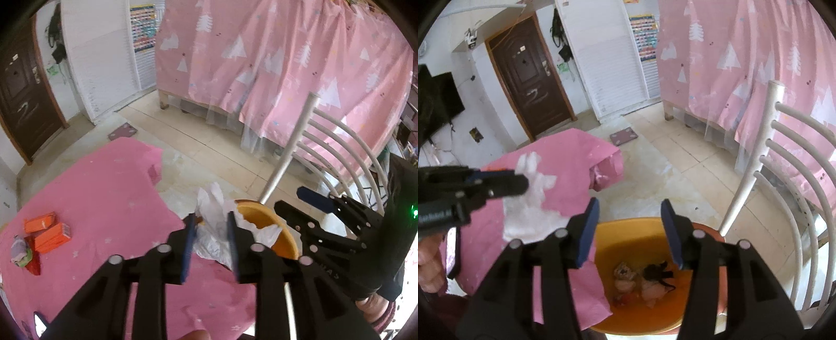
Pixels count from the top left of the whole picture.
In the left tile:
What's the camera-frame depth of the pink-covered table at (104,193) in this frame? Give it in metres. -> Around 0.218 m.
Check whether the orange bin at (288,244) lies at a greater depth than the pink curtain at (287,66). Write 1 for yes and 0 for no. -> 0
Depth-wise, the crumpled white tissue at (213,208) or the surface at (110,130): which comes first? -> The crumpled white tissue at (213,208).
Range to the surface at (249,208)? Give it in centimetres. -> Around 33.7 cm.
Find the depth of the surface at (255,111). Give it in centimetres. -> Around 102.8 cm.
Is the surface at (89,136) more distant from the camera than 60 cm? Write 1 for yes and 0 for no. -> 1
